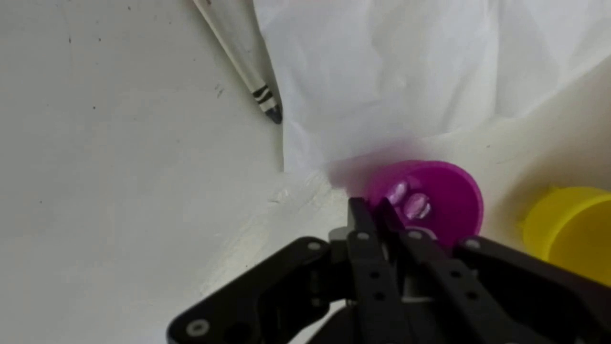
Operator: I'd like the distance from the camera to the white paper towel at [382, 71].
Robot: Somewhere near 17 cm.
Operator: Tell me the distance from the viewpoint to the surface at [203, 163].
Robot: 19 cm from the camera.
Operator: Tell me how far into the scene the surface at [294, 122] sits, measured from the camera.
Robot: Roughly 18 cm from the viewpoint.
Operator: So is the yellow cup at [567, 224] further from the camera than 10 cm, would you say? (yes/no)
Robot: Yes
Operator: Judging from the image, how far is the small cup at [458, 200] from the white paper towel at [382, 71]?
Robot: Somewhere around 8 cm.
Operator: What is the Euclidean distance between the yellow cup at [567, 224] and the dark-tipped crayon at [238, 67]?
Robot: Approximately 20 cm.
